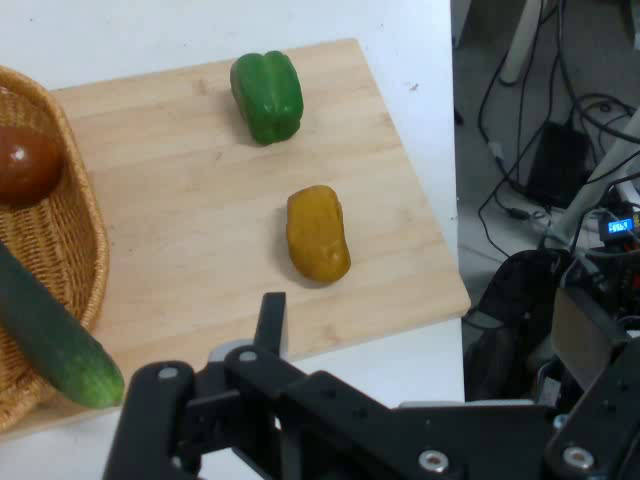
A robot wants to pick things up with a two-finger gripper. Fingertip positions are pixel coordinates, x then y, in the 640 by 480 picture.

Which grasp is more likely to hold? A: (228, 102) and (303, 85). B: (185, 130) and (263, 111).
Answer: A

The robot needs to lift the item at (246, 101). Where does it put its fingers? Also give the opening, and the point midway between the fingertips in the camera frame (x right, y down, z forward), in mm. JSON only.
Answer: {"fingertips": [[228, 108], [307, 90]], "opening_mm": 84, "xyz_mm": [-53, -144, 620]}

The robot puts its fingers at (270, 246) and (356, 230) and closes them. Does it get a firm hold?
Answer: Yes

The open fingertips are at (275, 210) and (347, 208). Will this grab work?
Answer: Yes

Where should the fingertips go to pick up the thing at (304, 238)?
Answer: [[274, 245], [353, 235]]

